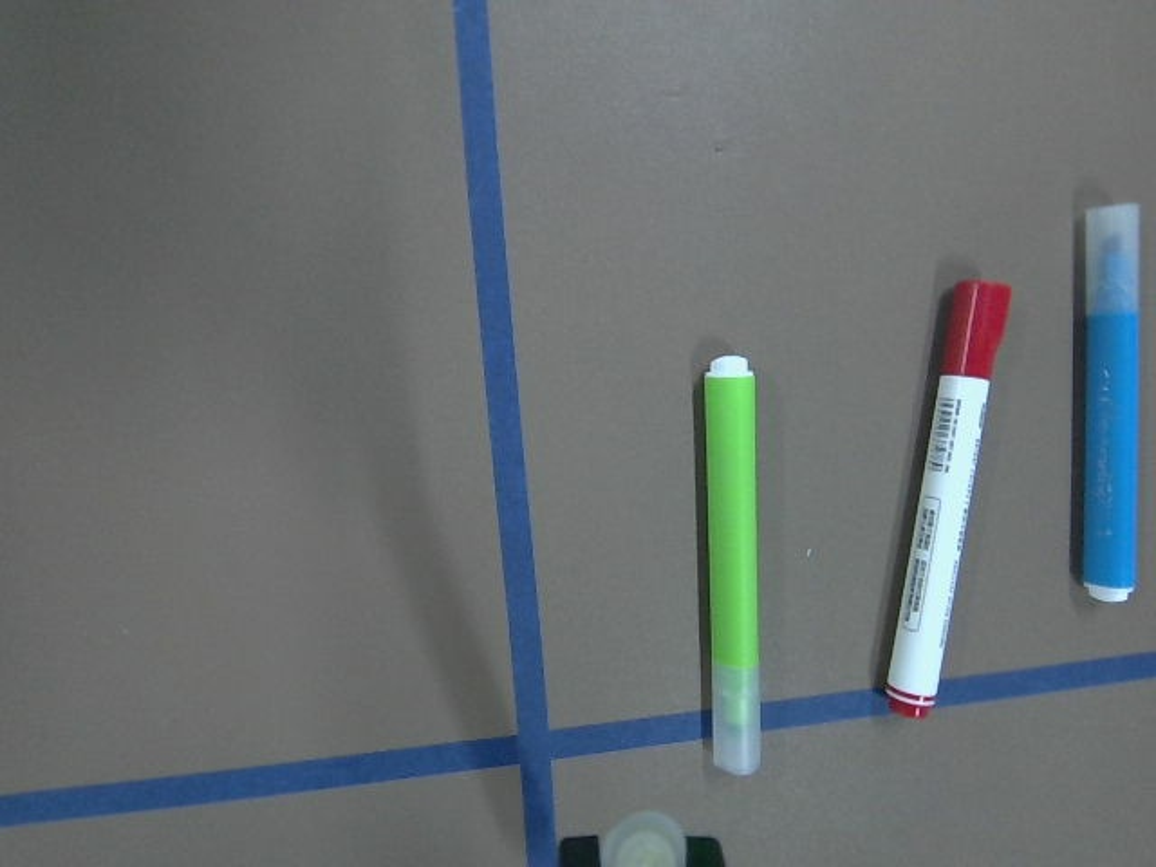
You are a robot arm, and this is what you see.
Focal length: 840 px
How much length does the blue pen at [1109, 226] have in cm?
13.2cm
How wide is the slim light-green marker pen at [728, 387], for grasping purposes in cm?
1.4cm
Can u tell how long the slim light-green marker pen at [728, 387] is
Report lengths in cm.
13.5cm
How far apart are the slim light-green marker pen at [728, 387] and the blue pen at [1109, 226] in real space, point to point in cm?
14.1cm
